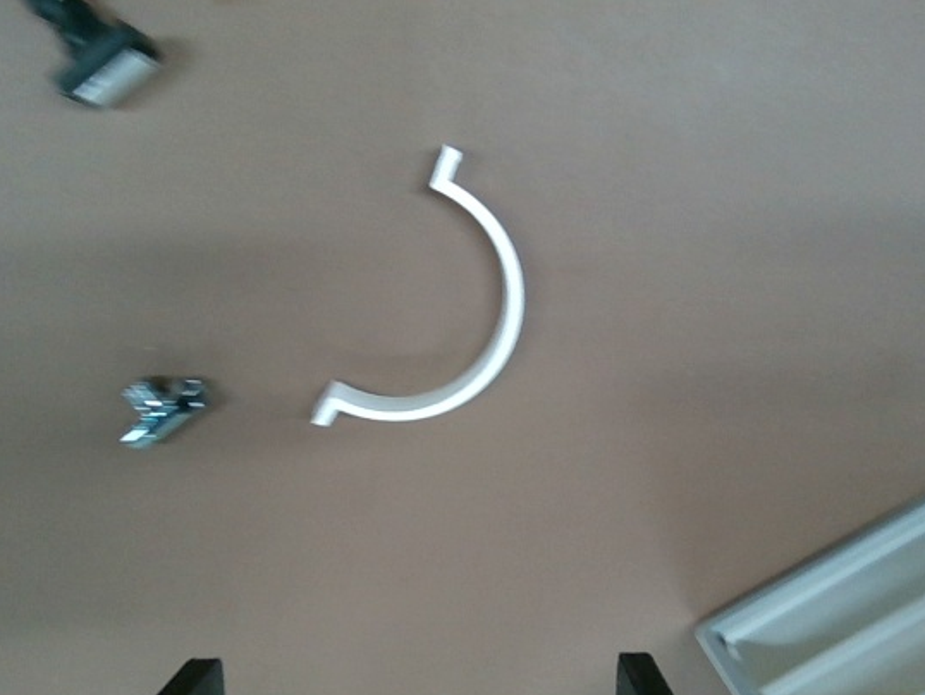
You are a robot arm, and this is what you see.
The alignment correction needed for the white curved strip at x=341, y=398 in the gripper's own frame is 7.3 centimetres left and 5.1 centimetres up.
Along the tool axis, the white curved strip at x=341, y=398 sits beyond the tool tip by 28.1 centimetres.
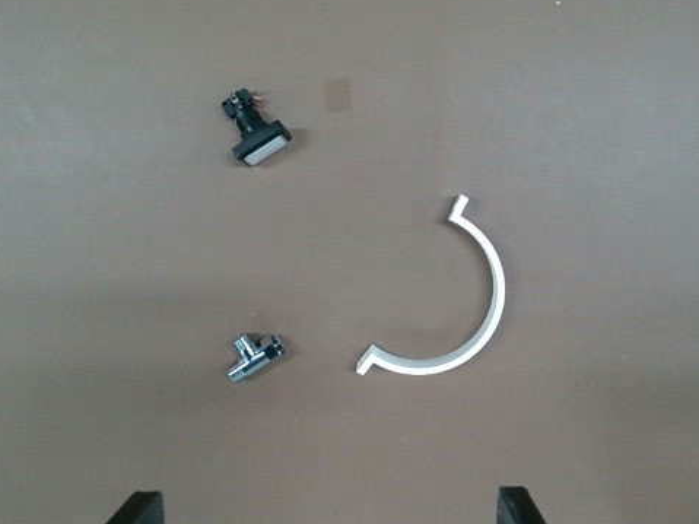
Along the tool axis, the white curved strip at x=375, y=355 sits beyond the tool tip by 37.3 centimetres.
